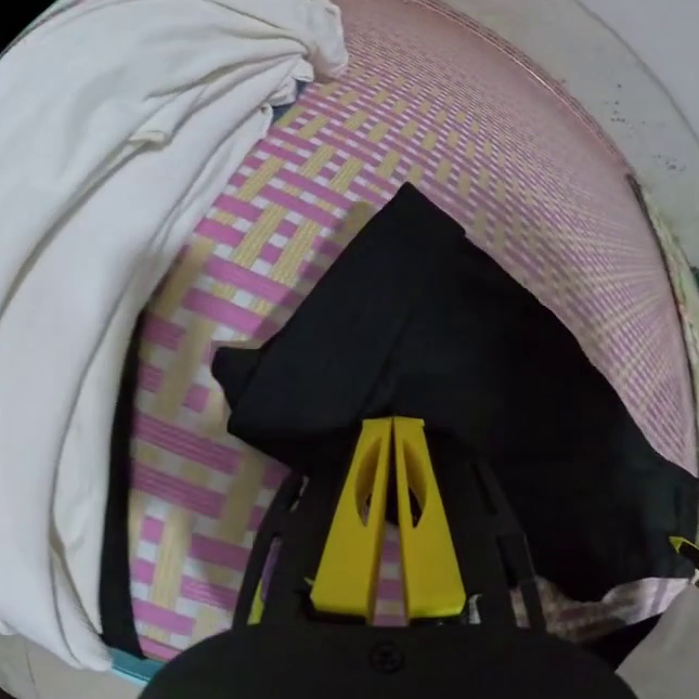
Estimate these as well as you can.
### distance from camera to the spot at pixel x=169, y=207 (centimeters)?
18.5 centimeters

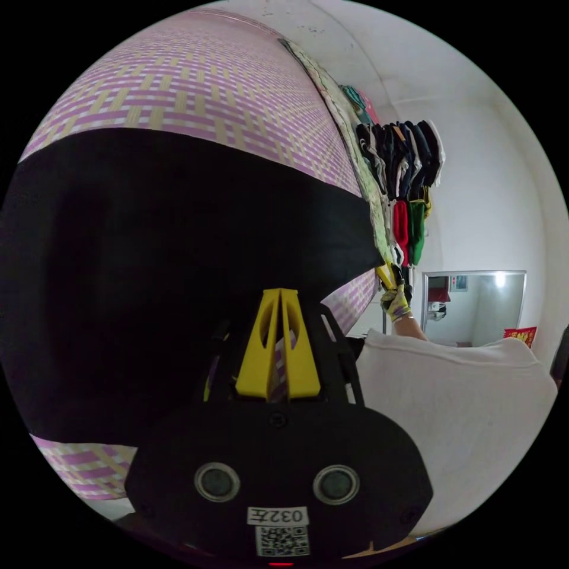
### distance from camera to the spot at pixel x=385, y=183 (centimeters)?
83.3 centimeters

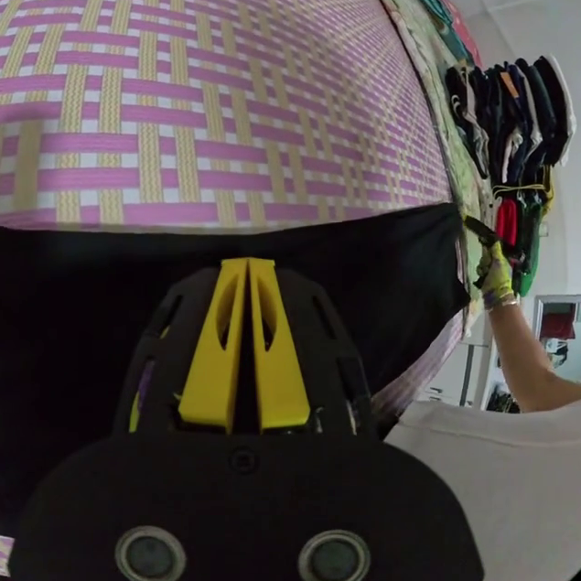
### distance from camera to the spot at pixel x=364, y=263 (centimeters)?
33.7 centimeters

